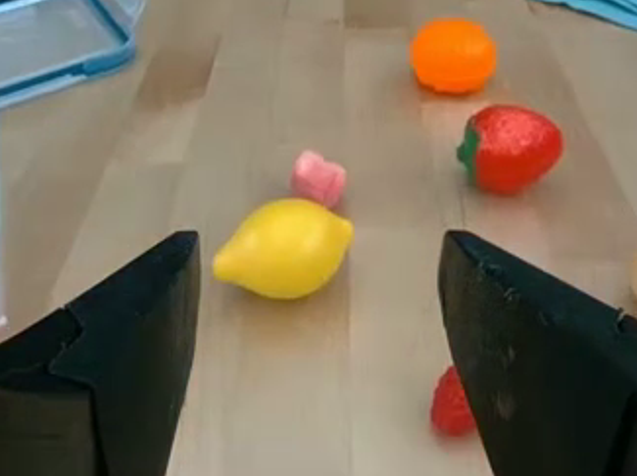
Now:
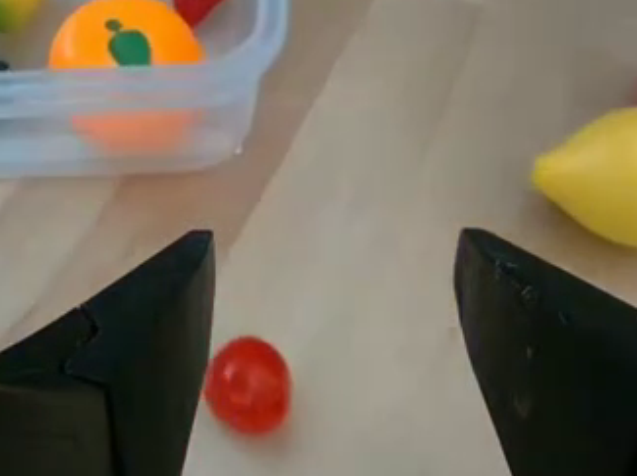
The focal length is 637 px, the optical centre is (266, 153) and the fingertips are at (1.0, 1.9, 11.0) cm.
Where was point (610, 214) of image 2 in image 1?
[269, 281]
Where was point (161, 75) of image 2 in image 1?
out of view
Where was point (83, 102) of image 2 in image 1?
out of view
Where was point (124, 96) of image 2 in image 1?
out of view
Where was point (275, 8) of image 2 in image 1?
out of view
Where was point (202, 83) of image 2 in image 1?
out of view
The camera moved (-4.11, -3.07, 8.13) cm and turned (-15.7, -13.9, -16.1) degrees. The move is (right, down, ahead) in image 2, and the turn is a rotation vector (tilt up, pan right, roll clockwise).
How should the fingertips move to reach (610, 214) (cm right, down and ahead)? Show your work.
Same point in image 1: (269, 281)
Lens distortion: small
Without the rotation = (269, 281) rotated by (15.7, 13.9, 16.1) degrees = (412, 125)
Parallax in x = 412 - 610 = -198 px
Pixels from centre = 412 - 266 = 146 px
Depth = (focal length × move right - pixels from centre × move ahead) / parallax = (637 × (-4.11) - 146 × 8.13) / (-198) = (-2618.07 - 1186.98) / (-198) = -3805.05 / (-198) = 19.2 cm
Right of the camera = (x - centre x) × depth / focal length = (610 - 266) × 19.2 / 637 = 10.4 cm
Down from the camera = (y - centre y) × depth / focal length = (214 - 153) × 19.2 / 637 = 1.8 cm
Offset = (right, down, depth) - fingertips = (10.4, 1.8, 19.2) - (1.0, 1.9, 11.0) = (9.4, -0.1, 8.2) cm
Would closing now pinch that exact spot? no
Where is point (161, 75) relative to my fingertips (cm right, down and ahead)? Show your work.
Same point in image 1: out of view, so can't triangulate
Depth by eye ≈ 16.6 cm
Right of the camera = (x - centre x) × depth / focal length = (161 - 266) × 16.6 / 637 = -2.7 cm
Down from the camera = (y - centre y) × depth / focal length = (75 - 153) × 16.6 / 637 = -2.0 cm
Offset = (right, down, depth) - fingertips = (-2.7, -2.0, 16.6) - (1.0, 1.9, 11.0) = (-3.7, -3.9, 5.6) cm
Would closing now pinch that exact spot? no
